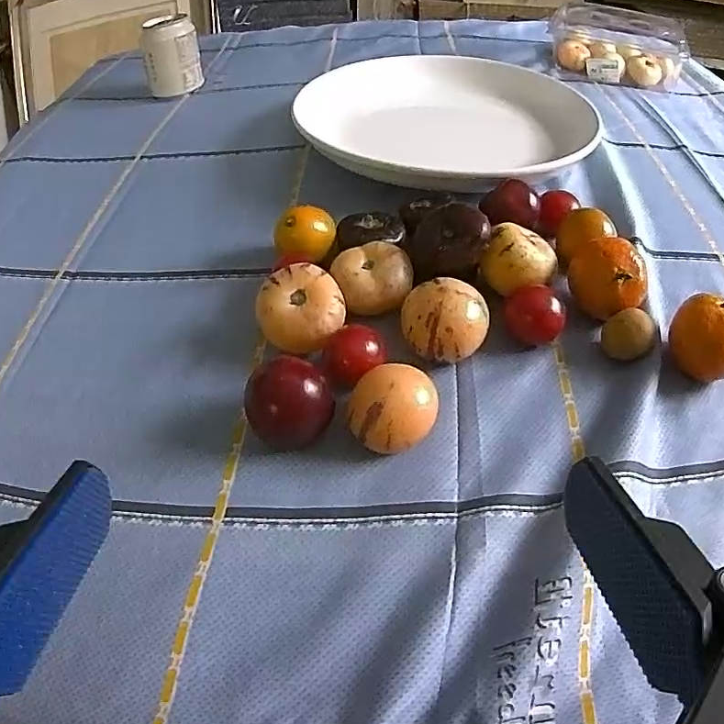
Query: Camera-to-white plate range? Use a full sentence.
Result: From the viewpoint of this photo, the white plate is 19 inches away.
Query: Does the width of the red fruit at (288, 394) exceed 3 inches?
Result: Nope.
Query: what depth is the orange at (711, 328) at
Use a full sentence.
Result: The camera is separated from the orange at (711, 328) by 10 inches.
